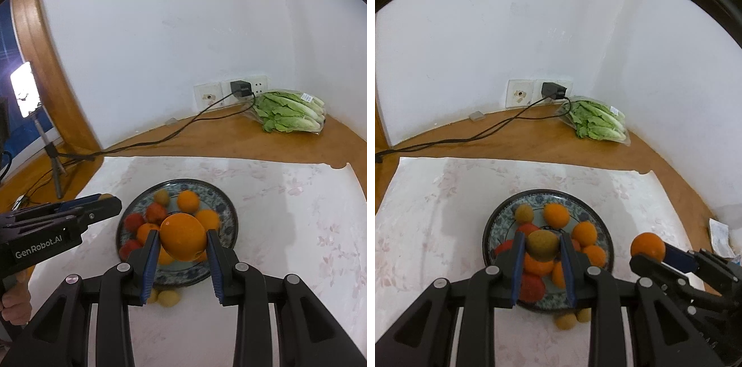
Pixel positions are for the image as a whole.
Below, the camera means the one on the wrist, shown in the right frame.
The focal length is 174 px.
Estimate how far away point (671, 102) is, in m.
0.41
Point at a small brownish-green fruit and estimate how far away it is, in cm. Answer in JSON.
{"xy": [542, 244], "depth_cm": 11.3}
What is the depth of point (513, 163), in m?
0.31
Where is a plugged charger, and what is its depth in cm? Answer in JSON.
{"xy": [553, 90], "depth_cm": 43.9}
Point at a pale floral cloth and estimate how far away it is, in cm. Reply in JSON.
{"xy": [421, 226], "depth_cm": 19.6}
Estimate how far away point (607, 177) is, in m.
0.34
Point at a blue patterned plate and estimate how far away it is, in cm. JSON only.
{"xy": [503, 210], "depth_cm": 22.8}
